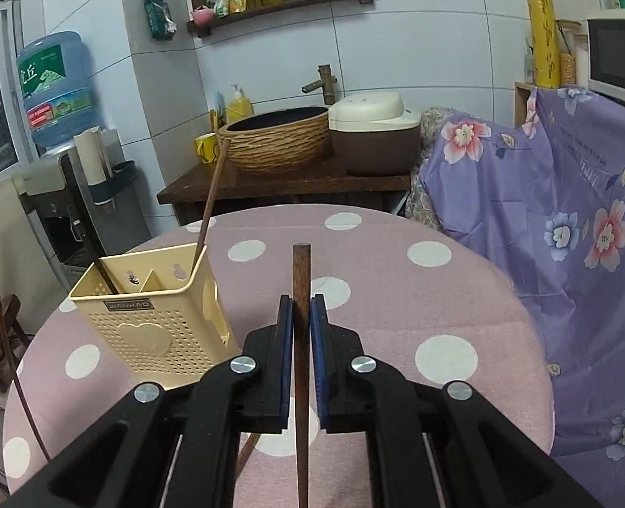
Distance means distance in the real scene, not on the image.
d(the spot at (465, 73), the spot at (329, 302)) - 1044mm.
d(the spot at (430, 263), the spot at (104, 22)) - 1194mm.
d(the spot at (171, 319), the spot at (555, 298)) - 802mm.
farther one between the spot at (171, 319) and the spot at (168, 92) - The spot at (168, 92).
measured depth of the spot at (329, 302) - 420mm.
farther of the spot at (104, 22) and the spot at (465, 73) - The spot at (465, 73).
